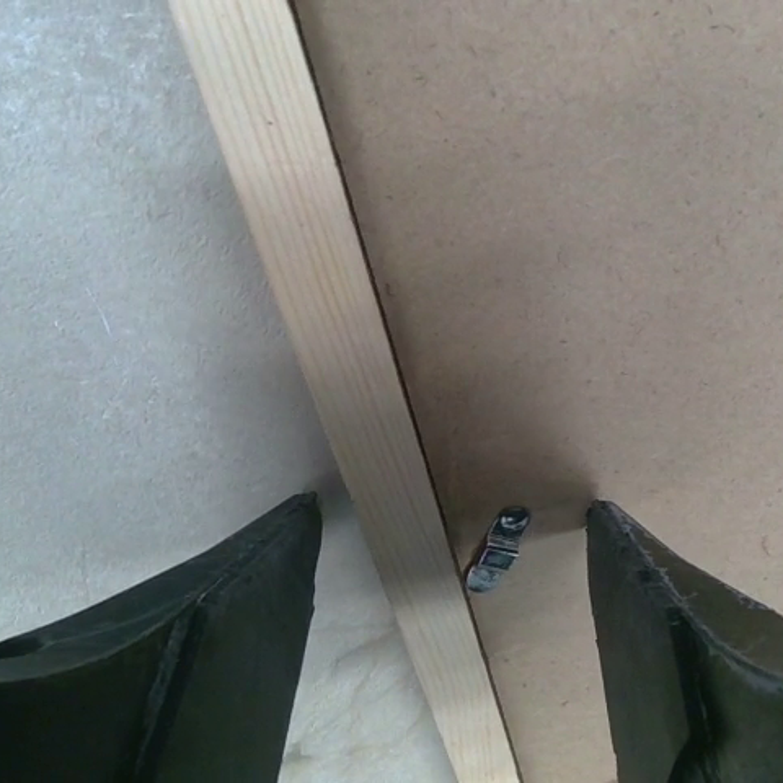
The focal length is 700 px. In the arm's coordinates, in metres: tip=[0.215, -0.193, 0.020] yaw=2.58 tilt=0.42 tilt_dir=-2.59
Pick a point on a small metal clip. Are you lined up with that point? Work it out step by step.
Small metal clip: at (498, 553)
Where the gripper would land: (453, 508)
Error right in the image ≈ 0.010 m
Error up in the image ≈ -0.012 m
Image right, in the arm's axes = (cos(yaw), sin(yaw)) = (cos(2.58), sin(2.58)) = (-0.846, 0.533)
Image up, in the arm's axes = (-sin(yaw), cos(yaw)) = (-0.533, -0.846)
Move = error right × image right + error up × image up = 0.010 × (-0.846, 0.533) + (-0.012) × (-0.533, -0.846) = (-0.002, 0.015) m
New position = tip + move = (0.215, -0.193) + (-0.002, 0.015) = (0.213, -0.178) m
Distance to move = √((-0.002)² + 0.015²) = 0.015 m
Lined up (within 0.02 m)? 0.015 < 0.02, so yes
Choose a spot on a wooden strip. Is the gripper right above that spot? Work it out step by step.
Wooden strip: at (349, 359)
Where the gripper would land: (453, 508)
Error right in the image ≈ -0.019 m
Error up in the image ≈ 0.039 m
Image right, in the arm's axes = (cos(yaw), sin(yaw)) = (cos(2.58), sin(2.58)) = (-0.846, 0.533)
Image up, in the arm's axes = (-sin(yaw), cos(yaw)) = (-0.533, -0.846)
Move = error right × image right + error up × image up = -0.019 × (-0.846, 0.533) + 0.039 × (-0.533, -0.846) = (-0.005, -0.043) m
New position = tip + move = (0.215, -0.193) + (-0.005, -0.043) = (0.210, -0.236) m
Distance to move = √((-0.005)² + (-0.043)²) = 0.043 m
Lined up (within 0.02 m)? 0.043 ≥ 0.02, so no
